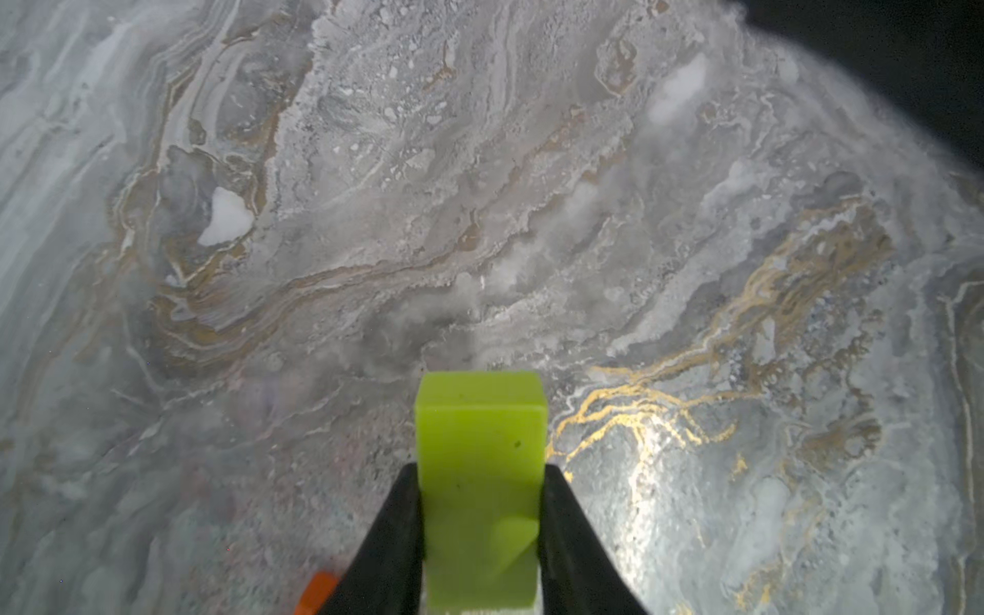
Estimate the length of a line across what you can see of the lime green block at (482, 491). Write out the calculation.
Physical size: about 2.8 cm
Edges: (421, 491), (540, 491)
Apparent size = 540 - 421 = 119 px
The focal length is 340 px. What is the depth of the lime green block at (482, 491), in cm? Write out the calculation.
Depth = focal length * physical size / apparent size = 340 * 2.8 / 119 = 8.0 cm
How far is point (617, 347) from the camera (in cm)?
12.2
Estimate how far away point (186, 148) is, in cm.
12.5
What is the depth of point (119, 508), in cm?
11.6
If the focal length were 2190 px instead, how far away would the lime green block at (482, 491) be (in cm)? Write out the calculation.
Depth = focal length * physical size / apparent size = 2190 * 2.8 / 119 = 51.5 cm
